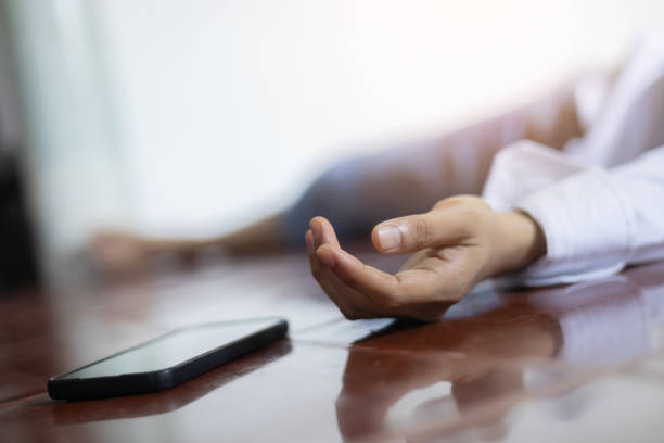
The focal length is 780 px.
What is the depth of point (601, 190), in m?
0.539
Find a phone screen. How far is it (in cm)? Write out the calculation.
Location: (171, 349)
Edge pixels: (61, 379), (278, 320)
Size in the image = sqrt((278 - 61)^2 + (379 - 320)^2) = 225 px
Actual size: about 13.3 cm
Depth = focal length * actual size / size in the image = 780 * 13.3 / 225 = 46.1 cm
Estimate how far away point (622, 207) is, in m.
0.532
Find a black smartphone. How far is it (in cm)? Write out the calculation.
Location: (167, 358)
Edge pixels: (50, 393), (286, 324)
Size in the image = sqrt((286 - 50)^2 + (393 - 324)^2) = 246 px
Actual size: about 13.7 cm
Depth = focal length * actual size / size in the image = 780 * 13.7 / 246 = 43.4 cm
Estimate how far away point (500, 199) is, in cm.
60.5
